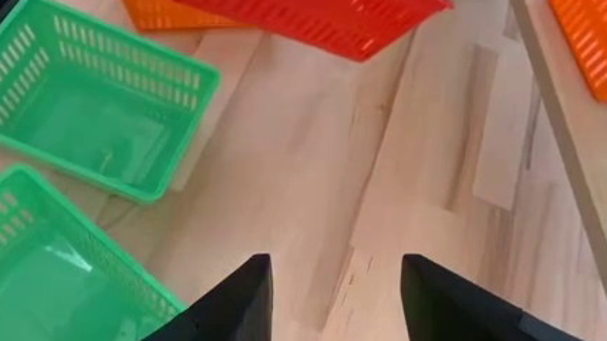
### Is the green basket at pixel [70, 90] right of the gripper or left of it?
Left.

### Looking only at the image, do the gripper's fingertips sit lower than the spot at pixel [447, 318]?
No.

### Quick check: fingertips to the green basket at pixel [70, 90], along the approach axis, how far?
0.276 meters.

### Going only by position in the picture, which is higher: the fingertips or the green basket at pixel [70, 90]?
The green basket at pixel [70, 90].

